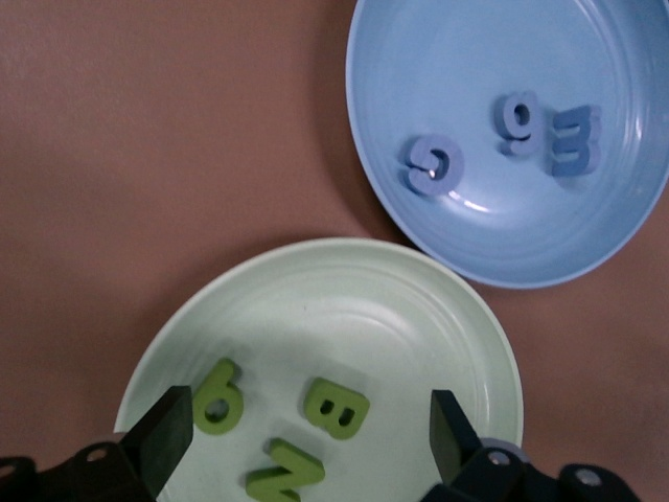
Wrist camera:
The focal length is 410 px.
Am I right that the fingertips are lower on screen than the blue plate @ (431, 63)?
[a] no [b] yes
b

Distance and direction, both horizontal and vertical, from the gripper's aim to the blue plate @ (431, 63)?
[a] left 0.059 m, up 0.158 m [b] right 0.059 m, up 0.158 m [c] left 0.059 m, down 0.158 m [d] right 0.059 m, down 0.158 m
b

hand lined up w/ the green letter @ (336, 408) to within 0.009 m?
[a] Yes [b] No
b

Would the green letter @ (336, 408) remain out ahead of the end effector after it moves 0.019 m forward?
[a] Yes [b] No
a

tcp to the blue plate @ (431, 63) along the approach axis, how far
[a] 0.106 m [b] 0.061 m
b

